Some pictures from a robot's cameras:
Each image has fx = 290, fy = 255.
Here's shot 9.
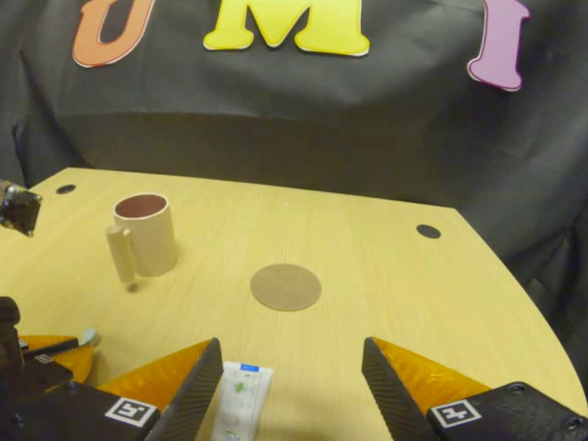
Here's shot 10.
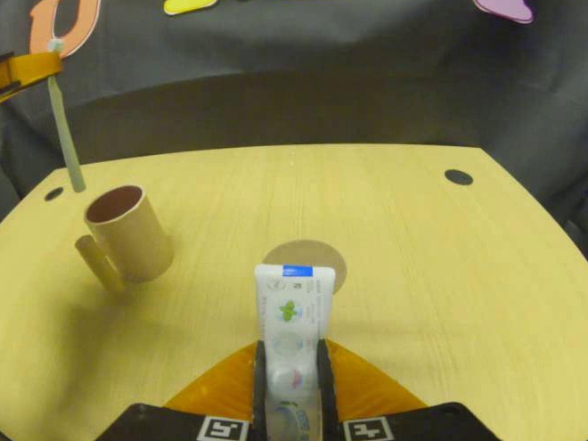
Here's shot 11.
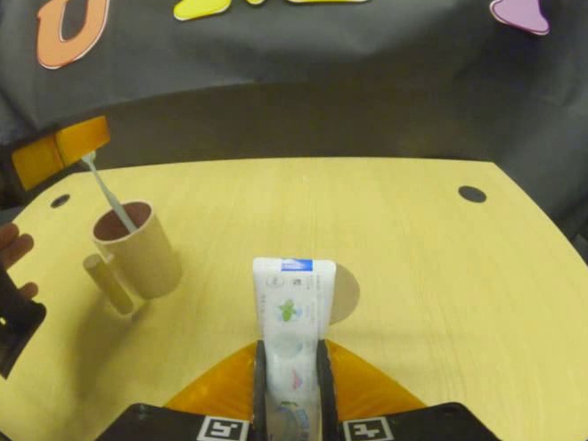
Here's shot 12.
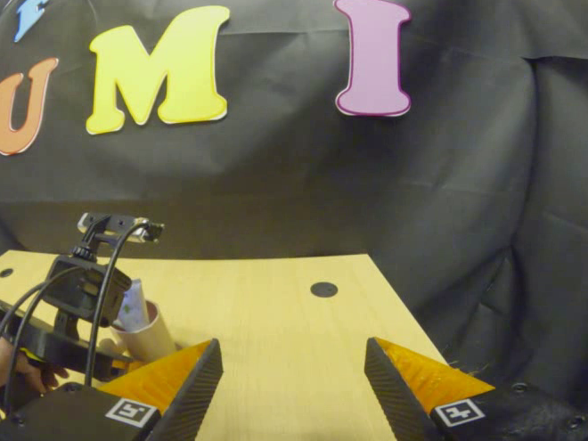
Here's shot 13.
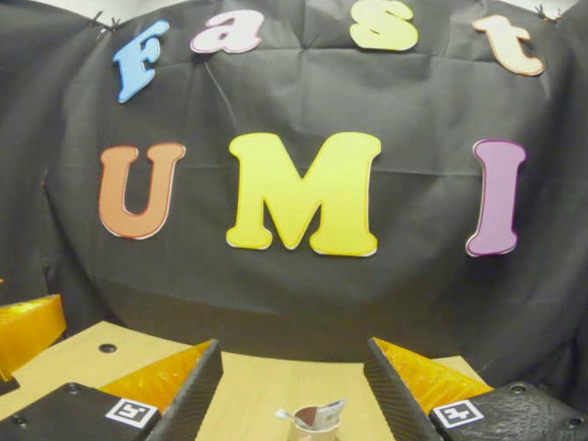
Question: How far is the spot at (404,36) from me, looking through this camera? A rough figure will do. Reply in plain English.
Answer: Roughly 594 millimeters.

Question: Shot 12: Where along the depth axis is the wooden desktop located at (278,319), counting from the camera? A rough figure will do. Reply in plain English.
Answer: It's roughly 438 millimeters from the lens.

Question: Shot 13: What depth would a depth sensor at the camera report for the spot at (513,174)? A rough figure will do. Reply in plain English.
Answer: Roughly 513 millimeters.

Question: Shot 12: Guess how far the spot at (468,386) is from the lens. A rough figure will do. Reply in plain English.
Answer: Looks like 79 millimeters.

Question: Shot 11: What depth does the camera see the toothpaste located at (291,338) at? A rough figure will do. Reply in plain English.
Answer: Around 136 millimeters.

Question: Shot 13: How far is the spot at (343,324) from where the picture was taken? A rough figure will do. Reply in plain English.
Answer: The camera is 622 millimeters from the spot at (343,324).

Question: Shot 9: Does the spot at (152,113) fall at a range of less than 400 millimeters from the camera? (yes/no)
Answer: no

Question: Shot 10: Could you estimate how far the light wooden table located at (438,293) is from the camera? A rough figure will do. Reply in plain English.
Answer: It's roughly 255 millimeters from the lens.

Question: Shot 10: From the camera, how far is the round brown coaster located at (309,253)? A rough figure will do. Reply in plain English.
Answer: Around 312 millimeters.

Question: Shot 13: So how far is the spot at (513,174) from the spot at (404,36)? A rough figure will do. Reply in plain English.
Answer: About 510 millimeters.

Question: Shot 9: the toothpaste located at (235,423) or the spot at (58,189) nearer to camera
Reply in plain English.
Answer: The toothpaste located at (235,423), I think.

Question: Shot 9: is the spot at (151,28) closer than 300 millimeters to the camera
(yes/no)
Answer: no

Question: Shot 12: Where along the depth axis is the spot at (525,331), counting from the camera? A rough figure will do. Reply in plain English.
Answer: Depth: 511 millimeters.

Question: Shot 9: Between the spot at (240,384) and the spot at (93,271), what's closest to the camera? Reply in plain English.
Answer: The spot at (240,384) is in front.

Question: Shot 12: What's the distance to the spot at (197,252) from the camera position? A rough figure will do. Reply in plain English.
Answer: Looks like 610 millimeters.

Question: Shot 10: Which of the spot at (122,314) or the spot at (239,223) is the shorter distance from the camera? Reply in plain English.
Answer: That would be the spot at (122,314).

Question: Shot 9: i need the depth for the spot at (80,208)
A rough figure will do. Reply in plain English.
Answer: Around 461 millimeters.

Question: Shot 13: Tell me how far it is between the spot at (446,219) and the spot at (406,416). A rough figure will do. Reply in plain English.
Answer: Somewhere around 582 millimeters.

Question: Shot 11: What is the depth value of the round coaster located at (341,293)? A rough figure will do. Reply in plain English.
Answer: Estimated at 281 millimeters.

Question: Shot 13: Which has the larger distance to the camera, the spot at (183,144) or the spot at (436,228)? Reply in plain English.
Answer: The spot at (183,144) is the farther one.

